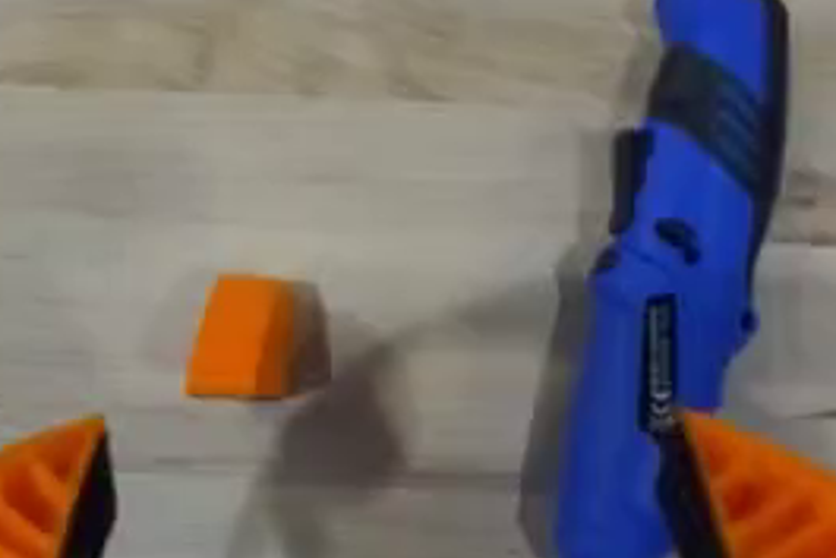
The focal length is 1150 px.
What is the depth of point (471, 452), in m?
0.41
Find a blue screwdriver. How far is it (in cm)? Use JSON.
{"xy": [705, 152], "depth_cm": 37.0}
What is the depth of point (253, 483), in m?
0.41
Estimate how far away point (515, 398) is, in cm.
40.8
